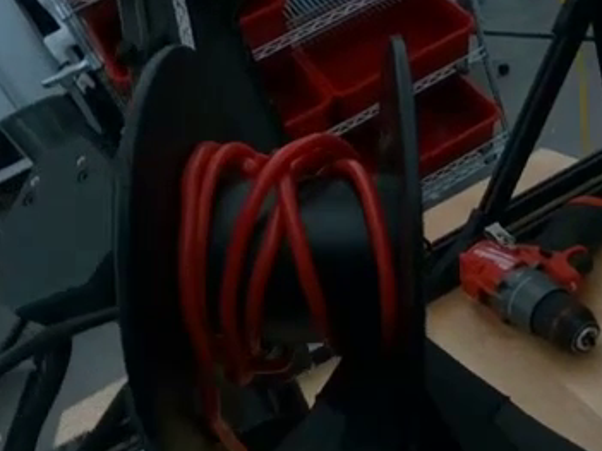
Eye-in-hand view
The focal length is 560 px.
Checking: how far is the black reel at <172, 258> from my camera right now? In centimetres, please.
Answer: ~10.6 cm
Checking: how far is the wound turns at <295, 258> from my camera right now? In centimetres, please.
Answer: ~10.0 cm
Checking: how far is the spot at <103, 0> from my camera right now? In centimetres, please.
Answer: ~168.2 cm
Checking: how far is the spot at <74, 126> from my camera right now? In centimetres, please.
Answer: ~350.2 cm
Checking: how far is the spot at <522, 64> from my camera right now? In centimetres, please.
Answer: ~336.4 cm
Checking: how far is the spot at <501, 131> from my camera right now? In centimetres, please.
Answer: ~202.1 cm
